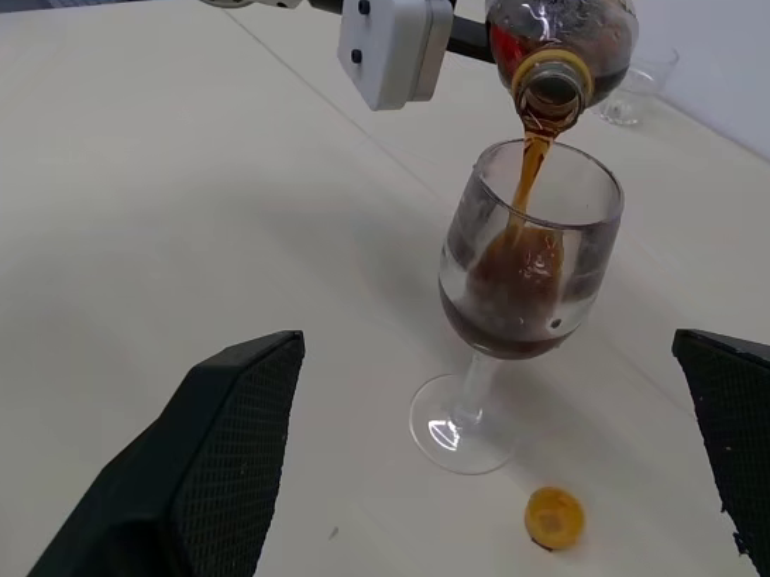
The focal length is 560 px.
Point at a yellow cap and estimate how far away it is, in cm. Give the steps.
Pixel: (554, 514)
Opposite edges: (528, 506), (582, 533)
Span in the image = √((582 − 528)² + (533 − 506)²) = 60 px
Real span ≈ 2.9 cm
Distance from the camera = focal length × real span / span in the image = 560 × 2.9 / 60 = 27.1 cm
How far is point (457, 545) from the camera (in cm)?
28.3
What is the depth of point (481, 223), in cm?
20.6
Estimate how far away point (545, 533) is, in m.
0.278
